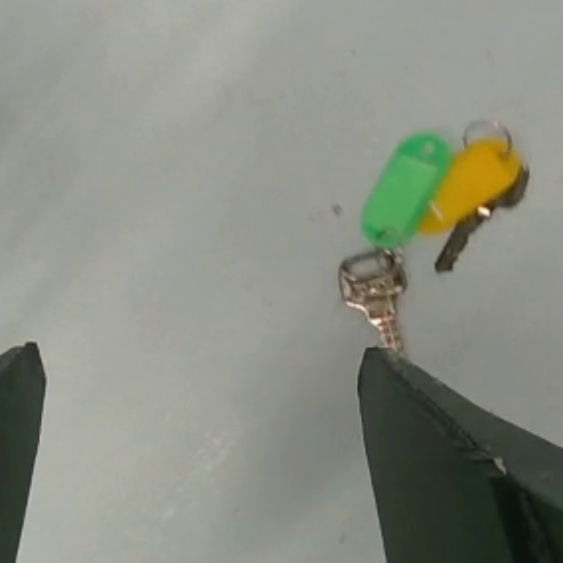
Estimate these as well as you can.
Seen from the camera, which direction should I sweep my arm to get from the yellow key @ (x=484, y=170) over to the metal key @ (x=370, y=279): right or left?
left
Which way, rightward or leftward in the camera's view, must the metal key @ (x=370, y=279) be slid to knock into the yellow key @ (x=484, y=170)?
rightward
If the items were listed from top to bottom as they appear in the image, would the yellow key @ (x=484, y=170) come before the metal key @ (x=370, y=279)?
yes
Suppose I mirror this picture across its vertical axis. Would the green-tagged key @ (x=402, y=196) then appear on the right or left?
left
